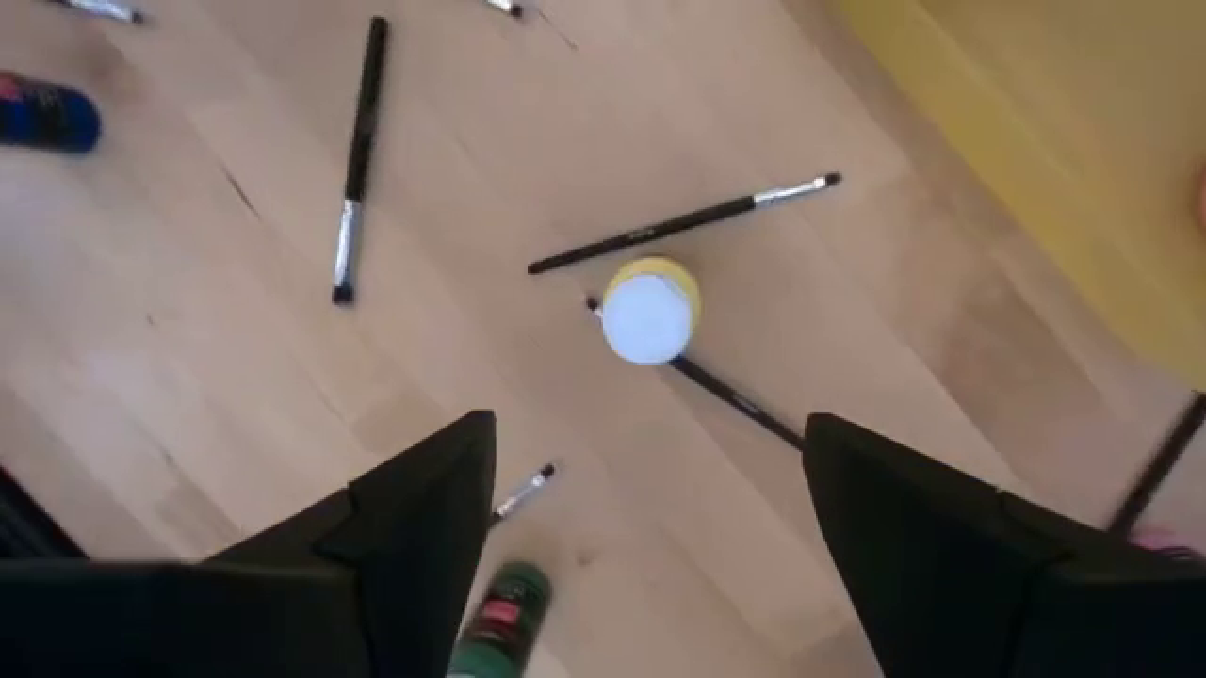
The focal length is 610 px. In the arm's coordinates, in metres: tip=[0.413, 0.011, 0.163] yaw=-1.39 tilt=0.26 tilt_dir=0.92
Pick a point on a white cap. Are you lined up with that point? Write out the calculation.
White cap: pixel (647, 304)
Where the gripper would land: (680, 355)
Error right in the image ≈ -0.009 m
Error up in the image ≈ 0.015 m
Image right, in the arm's axes = (cos(yaw), sin(yaw)) = (cos(-1.39), sin(-1.39)) = (0.180, -0.984)
Image up, in the arm's axes = (-sin(yaw), cos(yaw)) = (0.984, 0.180)
Move = error right × image right + error up × image up = -0.009 × (0.180, -0.984) + 0.015 × (0.984, 0.180) = (0.013, 0.012) m
Goal = tip + move = (0.413, 0.011) + (0.013, 0.012) = (0.426, 0.023) m
Distance to move = √(0.013² + 0.012²) = 0.018 m
Lined up (within 0.02 m)? 0.018 < 0.02, so yes
